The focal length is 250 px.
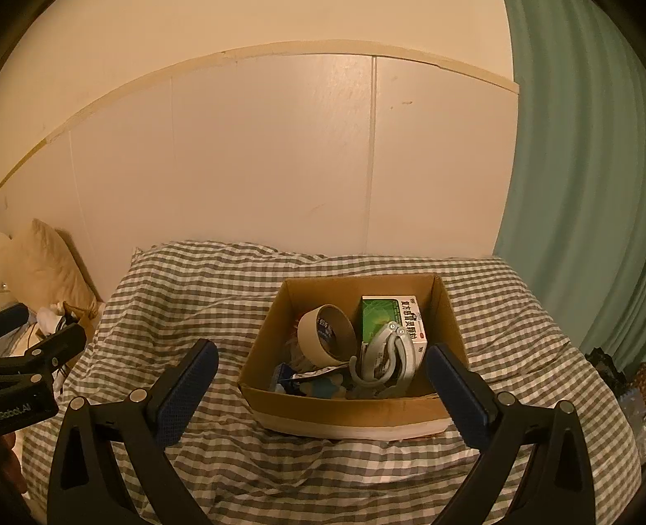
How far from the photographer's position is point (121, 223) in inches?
19.37

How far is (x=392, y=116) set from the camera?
39.2cm

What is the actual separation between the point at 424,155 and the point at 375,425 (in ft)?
1.454

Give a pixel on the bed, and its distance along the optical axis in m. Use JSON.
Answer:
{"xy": [200, 289], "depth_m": 0.418}

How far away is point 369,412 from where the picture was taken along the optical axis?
0.186m

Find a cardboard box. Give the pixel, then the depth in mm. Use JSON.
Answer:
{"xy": [344, 413], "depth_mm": 190}

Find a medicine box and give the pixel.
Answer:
[379, 318]

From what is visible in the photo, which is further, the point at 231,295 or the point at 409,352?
the point at 231,295

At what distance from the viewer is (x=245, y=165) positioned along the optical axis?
441 mm

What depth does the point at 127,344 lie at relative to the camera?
0.326 metres

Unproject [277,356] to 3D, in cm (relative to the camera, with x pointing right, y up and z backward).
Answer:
(-5.7, -11.5, -29.5)

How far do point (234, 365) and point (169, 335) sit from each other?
13.9cm

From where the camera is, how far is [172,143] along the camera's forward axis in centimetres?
40.9

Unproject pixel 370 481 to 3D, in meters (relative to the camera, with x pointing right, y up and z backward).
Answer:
(0.047, -0.214, -0.176)

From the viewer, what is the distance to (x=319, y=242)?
517 millimetres

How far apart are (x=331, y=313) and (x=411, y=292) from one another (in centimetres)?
11.5

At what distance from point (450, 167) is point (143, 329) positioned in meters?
0.645

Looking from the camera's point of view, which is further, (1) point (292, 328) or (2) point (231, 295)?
(2) point (231, 295)

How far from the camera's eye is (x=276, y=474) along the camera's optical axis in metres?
0.186

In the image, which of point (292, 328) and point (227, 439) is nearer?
point (227, 439)

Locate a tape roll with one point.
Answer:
(319, 335)
